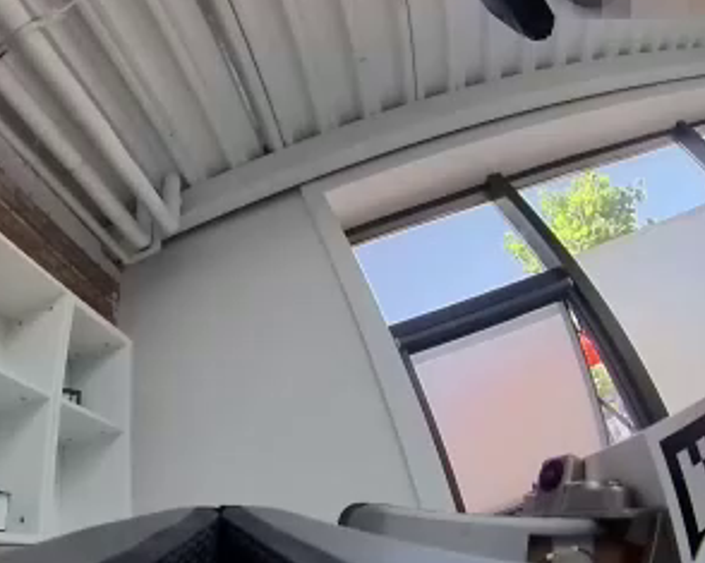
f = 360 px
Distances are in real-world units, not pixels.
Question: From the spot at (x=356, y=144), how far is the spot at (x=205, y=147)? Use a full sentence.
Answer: Going straight from the spot at (x=356, y=144) to the spot at (x=205, y=147) covers 0.83 m.

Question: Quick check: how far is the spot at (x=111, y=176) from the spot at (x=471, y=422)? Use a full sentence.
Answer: The Euclidean distance from the spot at (x=111, y=176) to the spot at (x=471, y=422) measures 2.02 m.

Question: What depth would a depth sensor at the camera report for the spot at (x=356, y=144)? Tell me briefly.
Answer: The spot at (x=356, y=144) is at a depth of 1.97 m.

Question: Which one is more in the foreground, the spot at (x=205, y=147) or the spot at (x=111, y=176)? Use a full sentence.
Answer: Looking at the spot at (x=205, y=147) and the spot at (x=111, y=176), the camera sits closer to the spot at (x=111, y=176).

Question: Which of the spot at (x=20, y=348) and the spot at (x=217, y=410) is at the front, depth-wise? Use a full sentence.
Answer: Between the spot at (x=20, y=348) and the spot at (x=217, y=410), the one that comes first in depth is the spot at (x=20, y=348).

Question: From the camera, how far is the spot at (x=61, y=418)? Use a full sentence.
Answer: From where the picture was taken, the spot at (x=61, y=418) is about 0.69 m away.

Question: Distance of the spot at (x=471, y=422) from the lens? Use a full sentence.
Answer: Seen from the camera, the spot at (x=471, y=422) lies at a depth of 1.47 m.

